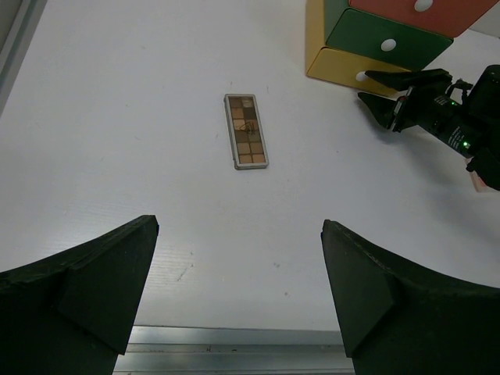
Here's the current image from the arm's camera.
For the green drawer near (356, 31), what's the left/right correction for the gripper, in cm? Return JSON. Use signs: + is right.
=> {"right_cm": 16.7}
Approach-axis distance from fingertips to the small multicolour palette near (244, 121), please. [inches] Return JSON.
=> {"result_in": 12.3}
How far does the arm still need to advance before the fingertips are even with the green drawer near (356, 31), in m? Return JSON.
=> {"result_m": 0.406}
